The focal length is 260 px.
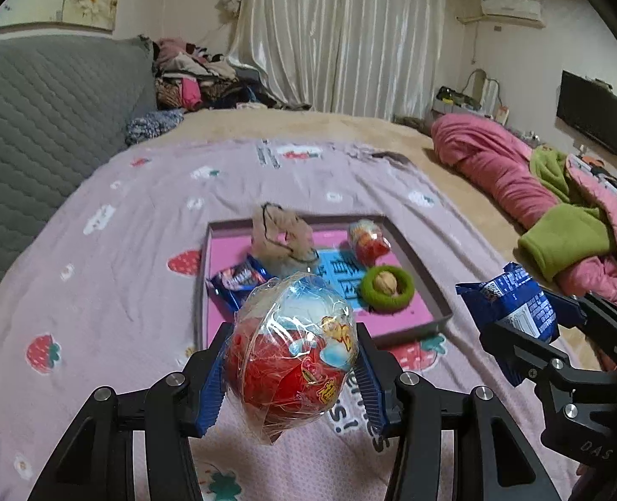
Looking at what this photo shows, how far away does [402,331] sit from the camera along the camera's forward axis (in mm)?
270

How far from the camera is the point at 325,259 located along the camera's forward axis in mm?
387

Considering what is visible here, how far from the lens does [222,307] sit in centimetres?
30.1

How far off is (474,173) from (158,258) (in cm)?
95.6

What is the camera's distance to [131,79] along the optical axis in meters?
0.844

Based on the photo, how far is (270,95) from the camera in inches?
84.58

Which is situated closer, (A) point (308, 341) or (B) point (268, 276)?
(A) point (308, 341)

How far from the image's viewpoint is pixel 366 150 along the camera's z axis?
800mm

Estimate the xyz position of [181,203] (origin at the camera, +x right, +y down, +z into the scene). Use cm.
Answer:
(-24.4, -9.3, 45.6)

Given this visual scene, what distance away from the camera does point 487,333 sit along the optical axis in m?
0.110

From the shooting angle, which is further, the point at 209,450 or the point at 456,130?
the point at 456,130

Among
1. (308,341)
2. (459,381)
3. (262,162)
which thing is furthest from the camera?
(262,162)

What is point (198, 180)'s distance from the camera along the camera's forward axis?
1.736 ft

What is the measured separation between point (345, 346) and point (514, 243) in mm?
679

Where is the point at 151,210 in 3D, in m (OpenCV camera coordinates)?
(-0.299, -0.079, 0.431)

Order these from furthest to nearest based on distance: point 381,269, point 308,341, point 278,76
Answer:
point 278,76
point 381,269
point 308,341

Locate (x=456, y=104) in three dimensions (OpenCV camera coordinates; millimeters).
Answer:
(1729, -1700, 2321)

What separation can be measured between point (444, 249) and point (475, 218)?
241mm

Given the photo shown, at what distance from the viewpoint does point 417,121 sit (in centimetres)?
149.3

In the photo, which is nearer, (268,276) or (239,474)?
(239,474)

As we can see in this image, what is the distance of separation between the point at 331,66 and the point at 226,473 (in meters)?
2.796

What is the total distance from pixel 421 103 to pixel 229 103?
2.254 m

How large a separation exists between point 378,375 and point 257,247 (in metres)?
0.272
